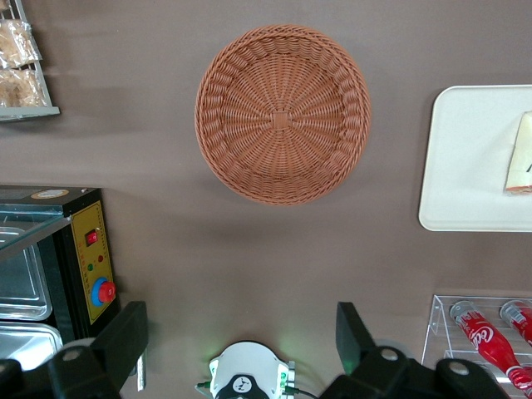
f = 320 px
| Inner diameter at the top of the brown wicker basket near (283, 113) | 0.274 metres |
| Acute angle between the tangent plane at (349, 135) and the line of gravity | 33° |
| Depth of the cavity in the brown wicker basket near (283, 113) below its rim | 0.046 metres |
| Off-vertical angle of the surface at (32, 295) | 83° |
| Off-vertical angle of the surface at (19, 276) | 88° |
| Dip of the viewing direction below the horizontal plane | 72° |
